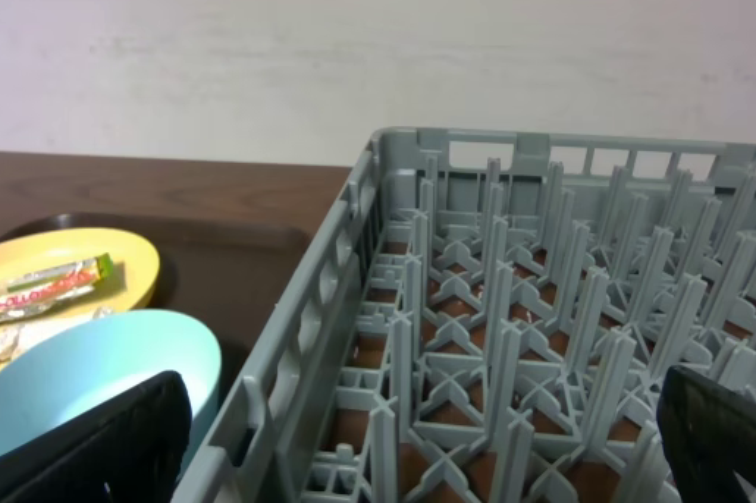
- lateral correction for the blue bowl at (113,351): left
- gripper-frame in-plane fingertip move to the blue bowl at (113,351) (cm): left by 18.5 / down by 11.3
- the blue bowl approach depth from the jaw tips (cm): 16.2
